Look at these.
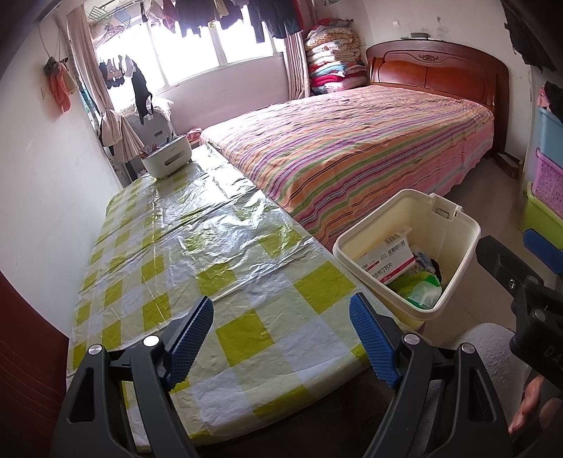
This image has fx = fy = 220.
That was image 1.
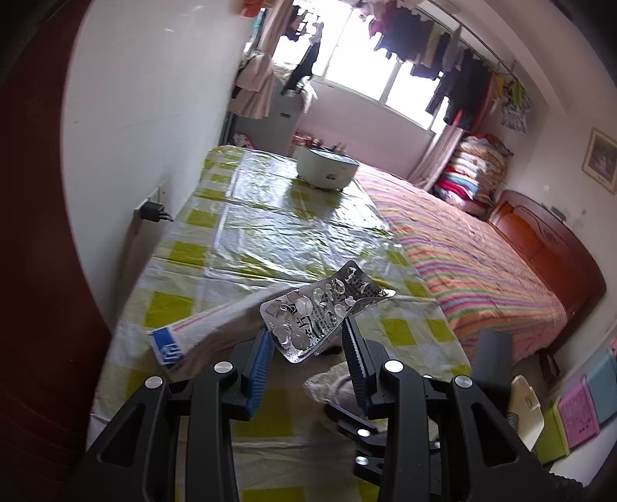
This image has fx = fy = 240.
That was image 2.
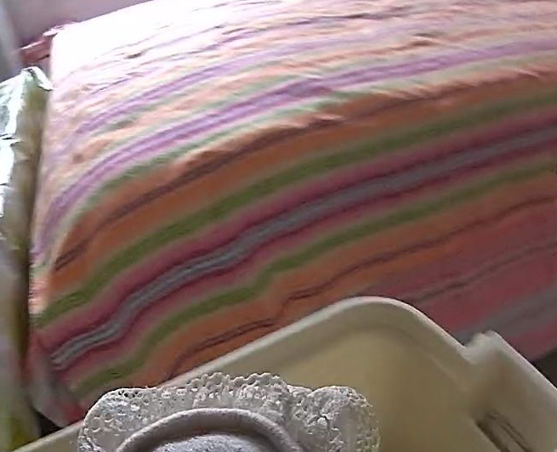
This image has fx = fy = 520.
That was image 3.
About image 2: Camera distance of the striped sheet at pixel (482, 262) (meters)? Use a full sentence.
The striped sheet at pixel (482, 262) sits 0.838 metres from the camera.
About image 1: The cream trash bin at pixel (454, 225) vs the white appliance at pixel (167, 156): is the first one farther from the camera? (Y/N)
N
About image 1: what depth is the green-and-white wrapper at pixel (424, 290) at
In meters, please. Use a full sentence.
The green-and-white wrapper at pixel (424, 290) has a depth from the camera of 0.252 metres.
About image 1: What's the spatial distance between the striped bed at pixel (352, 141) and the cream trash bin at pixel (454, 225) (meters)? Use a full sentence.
The direct distance between the striped bed at pixel (352, 141) and the cream trash bin at pixel (454, 225) works out to 0.381 metres.
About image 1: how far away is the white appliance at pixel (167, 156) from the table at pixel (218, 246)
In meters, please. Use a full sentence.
The segment joining the table at pixel (218, 246) and the white appliance at pixel (167, 156) has a length of 0.589 metres.
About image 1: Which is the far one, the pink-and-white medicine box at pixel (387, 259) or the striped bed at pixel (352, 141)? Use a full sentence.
Of the pink-and-white medicine box at pixel (387, 259) and the striped bed at pixel (352, 141), the one with the larger depth is the striped bed.
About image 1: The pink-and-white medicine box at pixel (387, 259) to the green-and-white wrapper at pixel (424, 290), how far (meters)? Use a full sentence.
The pink-and-white medicine box at pixel (387, 259) and the green-and-white wrapper at pixel (424, 290) sit about 0.085 metres from each other.
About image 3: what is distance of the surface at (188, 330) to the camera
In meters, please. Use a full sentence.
The camera is separated from the surface at (188, 330) by 0.376 metres.
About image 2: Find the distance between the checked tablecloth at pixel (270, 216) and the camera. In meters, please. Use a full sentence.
The checked tablecloth at pixel (270, 216) is at a depth of 0.501 metres.
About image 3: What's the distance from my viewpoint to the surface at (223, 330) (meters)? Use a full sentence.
From where the picture was taken, the surface at (223, 330) is about 0.389 metres away.
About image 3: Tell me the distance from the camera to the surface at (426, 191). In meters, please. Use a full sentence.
By my estimate, the surface at (426, 191) is 0.432 metres from the camera.
